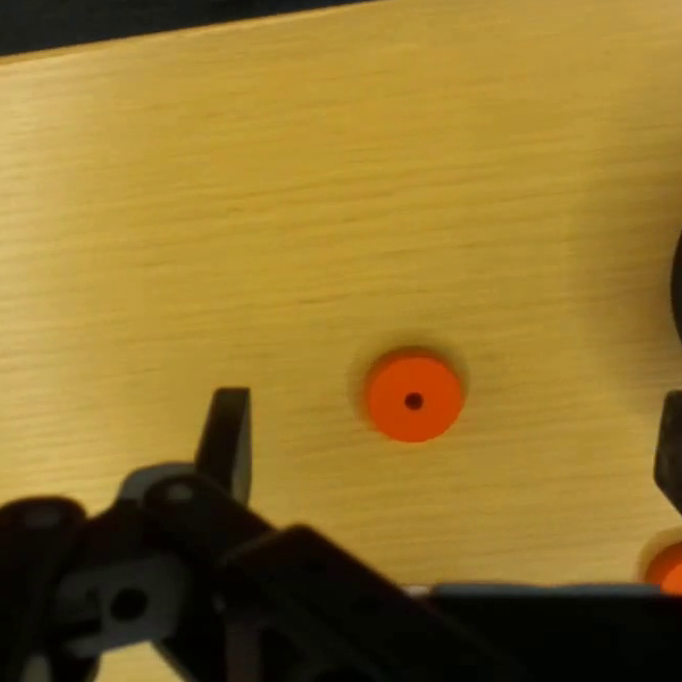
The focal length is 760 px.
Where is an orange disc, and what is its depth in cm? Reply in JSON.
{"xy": [414, 386], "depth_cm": 29.2}
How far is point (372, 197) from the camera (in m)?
0.281
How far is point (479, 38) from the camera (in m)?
0.265
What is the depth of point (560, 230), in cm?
28.3
